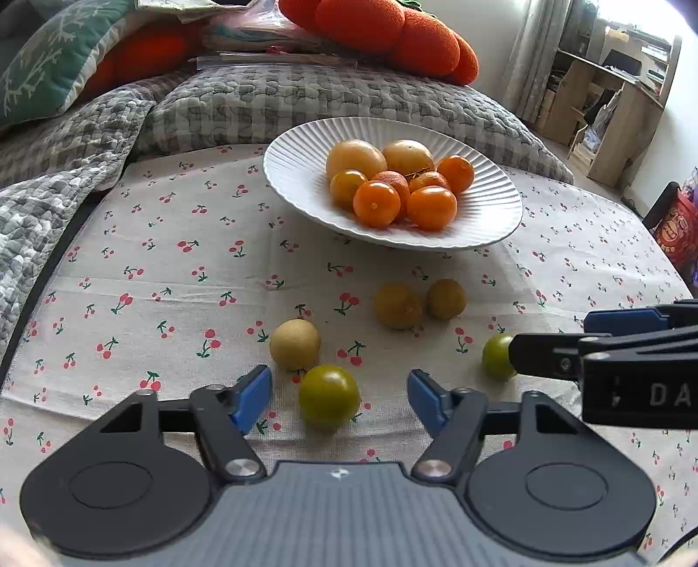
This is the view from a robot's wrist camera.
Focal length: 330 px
Question: distance from camera to the white ribbed plate at (x=305, y=183) in cm? Roughly is fine. Don't use digits.
Answer: Twenty-four centimetres

Question: What's the depth of the surface at (x=381, y=360) in this frame in cm? Roughly is fine. Don't use digits.
Answer: Eighteen centimetres

Question: Need to know how much deeper the pale yellow fruit at (x=295, y=344) is than the green fruit at (x=330, y=396). Report lengths in cm. Roughly is fine. Don't use digits.
Answer: Two centimetres

Question: From the camera's point of view, how much farther is the grey checked quilt at (x=261, y=100) than the surface at (x=250, y=261) in cm? Roughly is fine. Don't use digits.
Answer: Nine centimetres

Question: Find out if the surface at (x=125, y=229) is farther than 40 centimetres from the camera
Answer: No

